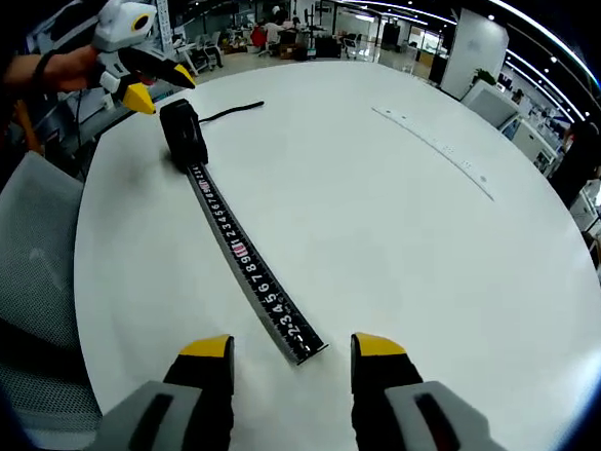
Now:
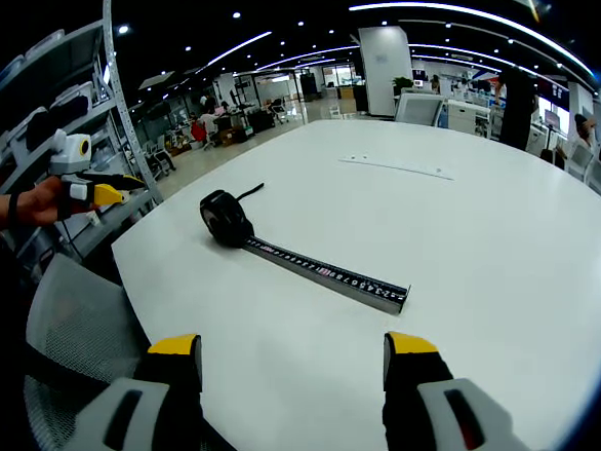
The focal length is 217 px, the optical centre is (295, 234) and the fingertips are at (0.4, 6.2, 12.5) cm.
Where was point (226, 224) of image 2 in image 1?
[181, 140]
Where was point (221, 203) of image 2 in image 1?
[182, 114]
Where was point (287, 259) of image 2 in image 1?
[213, 210]
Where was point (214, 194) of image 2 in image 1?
[178, 104]
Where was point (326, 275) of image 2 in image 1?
[237, 256]
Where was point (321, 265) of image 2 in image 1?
[242, 238]
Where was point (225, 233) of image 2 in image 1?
[176, 151]
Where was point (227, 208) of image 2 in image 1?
[185, 121]
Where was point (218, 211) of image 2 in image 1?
[178, 122]
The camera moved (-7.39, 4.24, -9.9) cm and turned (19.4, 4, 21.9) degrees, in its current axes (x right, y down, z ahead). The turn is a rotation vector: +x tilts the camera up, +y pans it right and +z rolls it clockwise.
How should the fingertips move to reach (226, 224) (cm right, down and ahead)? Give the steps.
Same point in image 1: (181, 140)
Lens distortion: too large to triangulate
Depth by eye ~ 32.2 cm
Right of the camera ~ -10.6 cm
Down from the camera ~ -1.6 cm
Offset = (right, down, depth) - fingertips = (-10.6, -1.6, 32.2) - (0.4, 6.2, 12.5) = (-11.0, -7.8, 19.7) cm
Between the fingers? no
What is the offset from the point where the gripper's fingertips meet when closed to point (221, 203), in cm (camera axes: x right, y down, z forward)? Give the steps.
Same point in image 1: (182, 114)
Lens distortion: too large to triangulate
Depth by eye ~ 31.4 cm
Right of the camera ~ -11.2 cm
Down from the camera ~ -4.7 cm
Offset = (right, down, depth) - fingertips = (-11.2, -4.7, 31.4) - (0.4, 6.2, 12.5) = (-11.6, -10.9, 18.9) cm
Between the fingers? no
